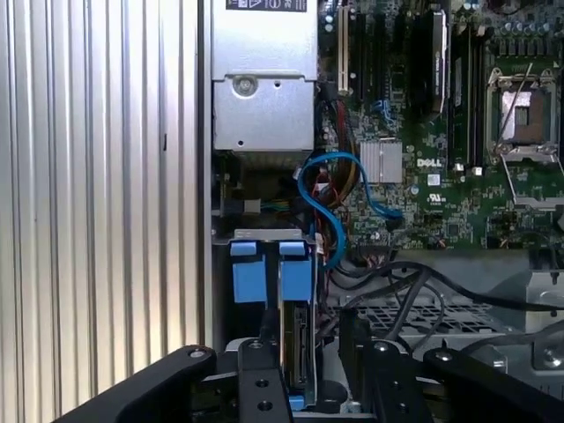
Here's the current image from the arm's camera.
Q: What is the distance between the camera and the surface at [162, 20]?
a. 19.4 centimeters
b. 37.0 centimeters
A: b
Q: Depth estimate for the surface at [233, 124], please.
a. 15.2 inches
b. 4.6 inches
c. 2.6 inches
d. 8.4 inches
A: d
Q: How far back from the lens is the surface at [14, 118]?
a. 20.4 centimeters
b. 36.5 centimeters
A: b
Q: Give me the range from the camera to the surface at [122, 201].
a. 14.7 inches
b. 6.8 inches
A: a
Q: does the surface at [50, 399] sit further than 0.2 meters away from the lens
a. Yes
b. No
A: a
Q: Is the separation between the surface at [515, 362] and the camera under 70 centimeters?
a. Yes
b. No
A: a
